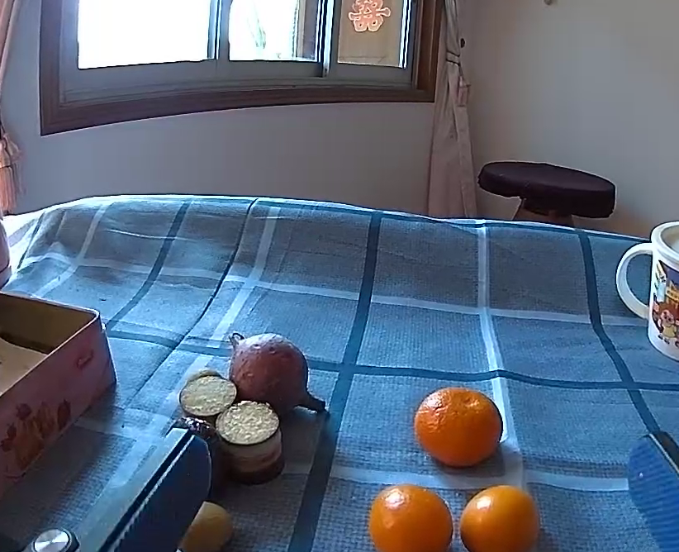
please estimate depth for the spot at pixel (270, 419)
25.4 cm
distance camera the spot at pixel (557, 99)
224.0 cm
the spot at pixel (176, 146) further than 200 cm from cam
No
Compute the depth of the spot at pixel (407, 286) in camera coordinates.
45.0 cm
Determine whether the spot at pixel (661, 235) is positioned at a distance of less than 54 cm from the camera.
Yes
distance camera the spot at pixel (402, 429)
28.9 cm
